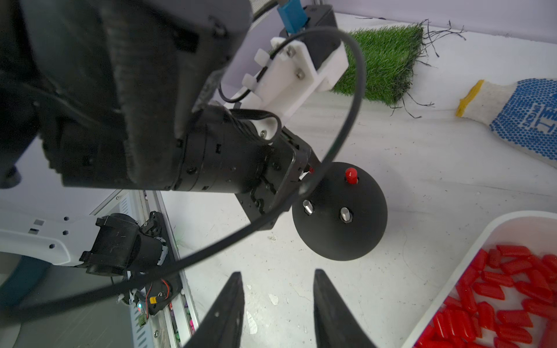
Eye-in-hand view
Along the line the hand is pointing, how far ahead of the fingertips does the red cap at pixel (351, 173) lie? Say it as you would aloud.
Twelve centimetres.
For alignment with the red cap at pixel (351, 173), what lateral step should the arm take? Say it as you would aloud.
Right eight centimetres.
